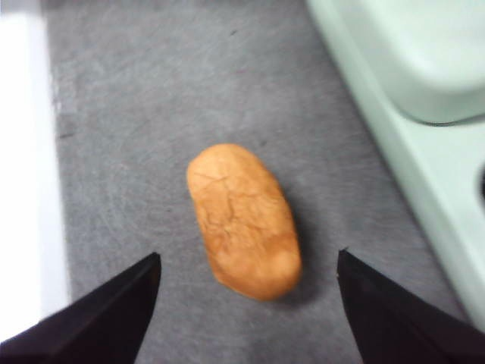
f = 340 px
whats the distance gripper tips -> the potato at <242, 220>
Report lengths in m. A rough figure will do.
approximately 0.05 m
